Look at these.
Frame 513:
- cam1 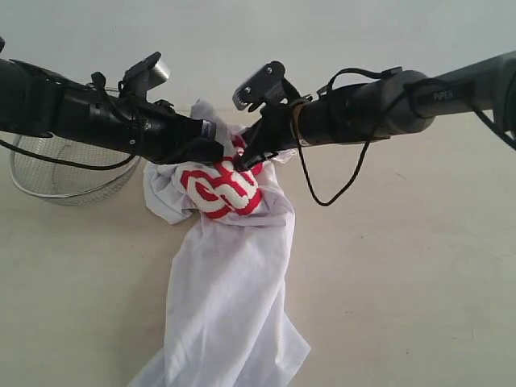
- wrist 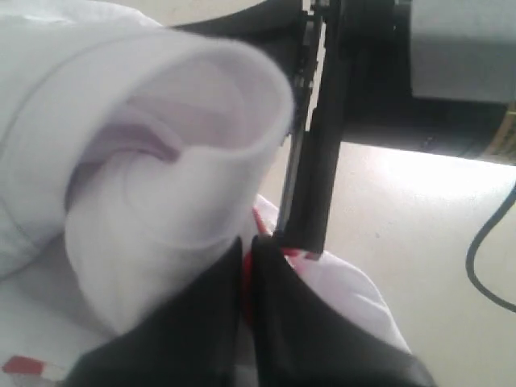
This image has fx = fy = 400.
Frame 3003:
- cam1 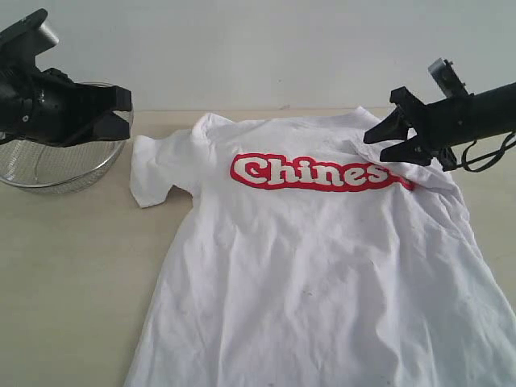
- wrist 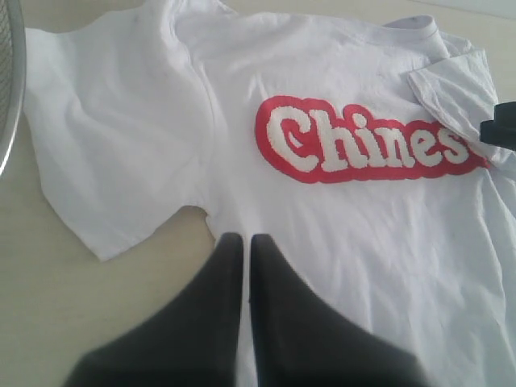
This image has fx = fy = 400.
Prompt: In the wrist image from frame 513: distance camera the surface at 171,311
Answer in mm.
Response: about 72mm

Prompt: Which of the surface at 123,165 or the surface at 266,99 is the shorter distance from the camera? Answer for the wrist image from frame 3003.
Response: the surface at 123,165

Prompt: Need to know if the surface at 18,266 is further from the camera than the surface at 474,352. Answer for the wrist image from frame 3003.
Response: no

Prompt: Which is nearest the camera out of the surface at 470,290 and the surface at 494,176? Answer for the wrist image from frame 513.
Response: the surface at 470,290

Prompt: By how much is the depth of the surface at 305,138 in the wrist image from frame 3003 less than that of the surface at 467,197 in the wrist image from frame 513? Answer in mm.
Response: 66mm

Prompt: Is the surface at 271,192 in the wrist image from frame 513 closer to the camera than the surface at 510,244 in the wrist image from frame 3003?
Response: yes

